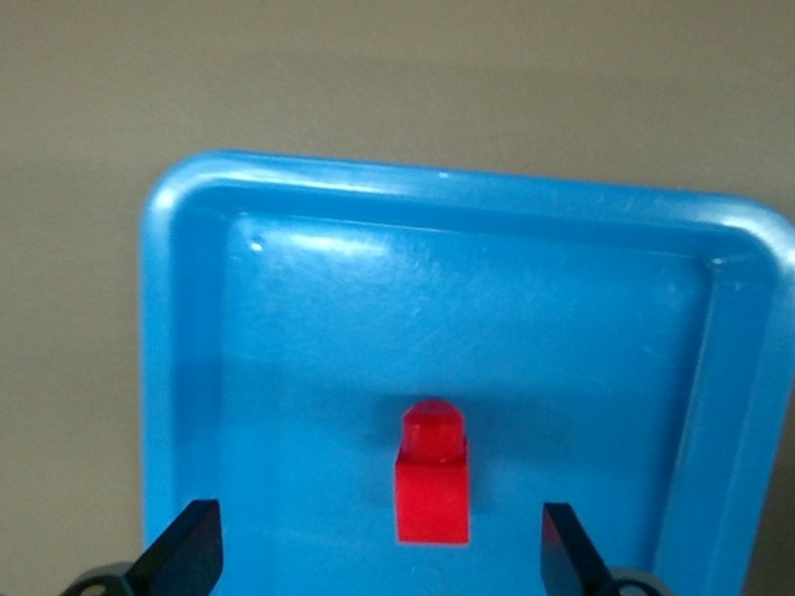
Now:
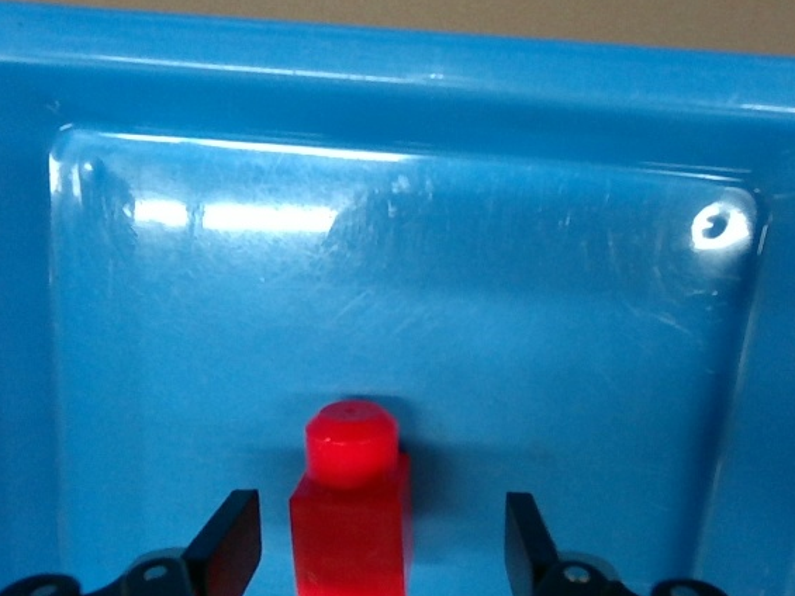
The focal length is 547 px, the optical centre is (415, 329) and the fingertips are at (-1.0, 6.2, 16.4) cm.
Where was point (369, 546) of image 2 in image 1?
[444, 498]
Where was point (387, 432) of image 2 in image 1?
[457, 423]
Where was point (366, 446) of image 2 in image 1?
[443, 432]
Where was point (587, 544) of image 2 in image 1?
[589, 505]
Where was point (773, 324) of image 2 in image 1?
[716, 353]
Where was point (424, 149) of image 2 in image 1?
[481, 235]
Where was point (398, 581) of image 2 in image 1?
[464, 519]
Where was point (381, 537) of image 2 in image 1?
[453, 493]
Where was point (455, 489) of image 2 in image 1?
[499, 460]
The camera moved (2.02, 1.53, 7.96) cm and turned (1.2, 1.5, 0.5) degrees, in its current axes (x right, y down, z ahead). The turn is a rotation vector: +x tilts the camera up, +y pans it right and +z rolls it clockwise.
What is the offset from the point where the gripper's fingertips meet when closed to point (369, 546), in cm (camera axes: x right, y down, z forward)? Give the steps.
Match in image 1: (444, 498)
Lens distortion: small
With the camera's turn undone = (444, 498) rotated by (-1.2, -1.5, -0.5) degrees = (431, 510)
Parallax in x = 431 - 369 = 62 px
Pixels from centre = 431 - 415 = 16 px
Depth = (focal length · move right - pixels from centre · move ahead) / parallax = (547 · 2.02 - 16 · 7.96) / 62 = (1104.94 - 127.36) / 62 = 977.58 / 62 = 15.8 cm
Right of the camera = (x - centre x) · depth / focal length = (369 - 415) · 15.8 / 547 = -1.3 cm
Down from the camera = (y - centre y) · depth / focal length = (546 - 329) · 15.8 / 547 = 6.3 cm
Offset = (right, down, depth) - fingertips = (-1.3, 6.3, 15.8) - (-1.0, 6.2, 16.4) = (-0.3, 0.1, -0.6) cm
Is that point where the fingertips would close? yes
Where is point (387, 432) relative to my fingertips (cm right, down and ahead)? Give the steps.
Match in image 1: (457, 423)
Lens distortion: small
With the camera's turn undone = (457, 423) rotated by (-1.2, -1.5, -0.5) degrees = (444, 434)
Parallax in x = 444 - 387 = 57 px
Pixels from centre = 444 - 415 = 29 px
Depth = (focal length · move right - pixels from centre · move ahead) / parallax = (547 · 2.02 - 29 · 7.96) / 57 = (1104.94 - 230.84) / 57 = 874.1 / 57 = 15.3 cm
Right of the camera = (x - centre x) · depth / focal length = (387 - 415) · 15.3 / 547 = -0.8 cm
Down from the camera = (y - centre y) · depth / focal length = (432 - 329) · 15.3 / 547 = 2.9 cm
Offset = (right, down, depth) - fingertips = (-0.8, 2.9, 15.3) - (-1.0, 6.2, 16.4) = (0.2, -3.3, -1.1) cm
Is that point where the fingertips would close? no
